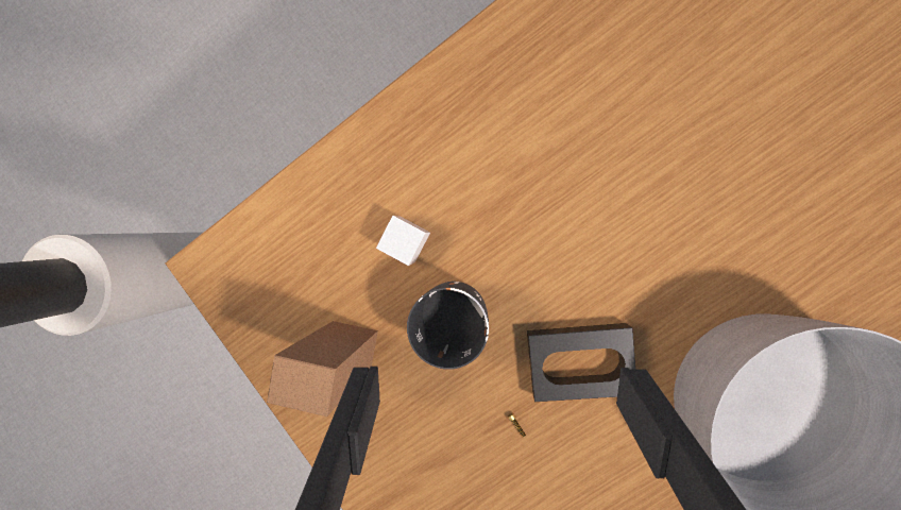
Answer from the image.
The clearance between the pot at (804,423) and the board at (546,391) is 3.2 centimeters.
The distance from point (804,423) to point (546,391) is 20.7 centimeters.
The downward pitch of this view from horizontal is 83°.
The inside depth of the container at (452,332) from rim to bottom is 5.5 centimeters.
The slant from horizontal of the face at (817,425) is 0°.
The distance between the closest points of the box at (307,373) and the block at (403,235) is 6.8 centimeters.
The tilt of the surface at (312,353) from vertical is 0°.
